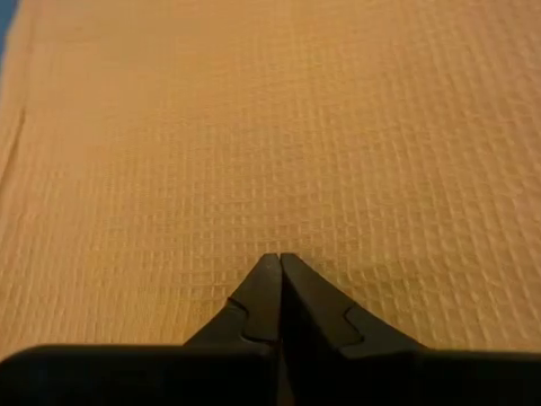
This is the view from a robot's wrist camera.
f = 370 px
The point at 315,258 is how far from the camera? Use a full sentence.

The point at 315,258 appears at a camera distance of 4.4 in.

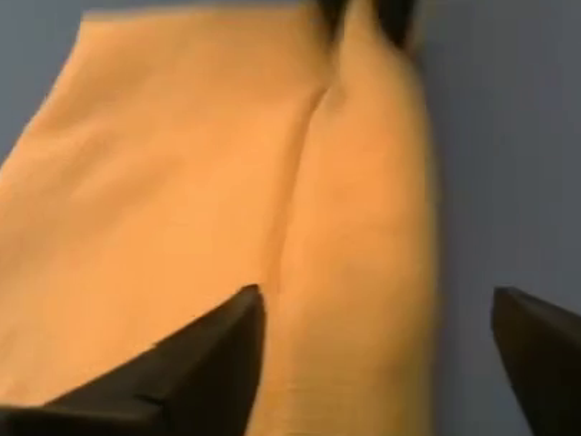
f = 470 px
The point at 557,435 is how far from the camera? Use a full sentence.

The point at 557,435 appears at a camera distance of 3.0 in.

